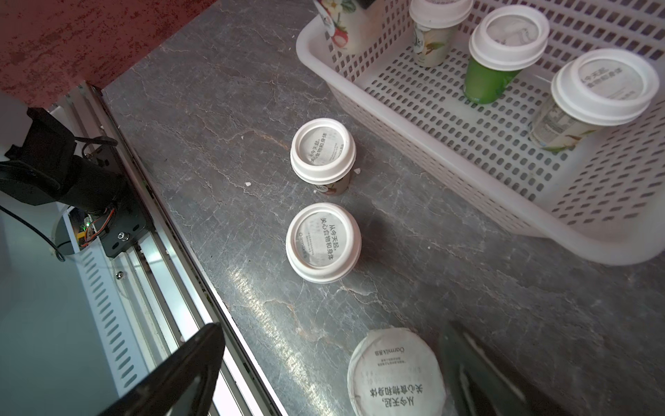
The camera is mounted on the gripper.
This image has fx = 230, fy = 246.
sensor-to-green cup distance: 0.276 m.
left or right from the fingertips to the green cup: Right.
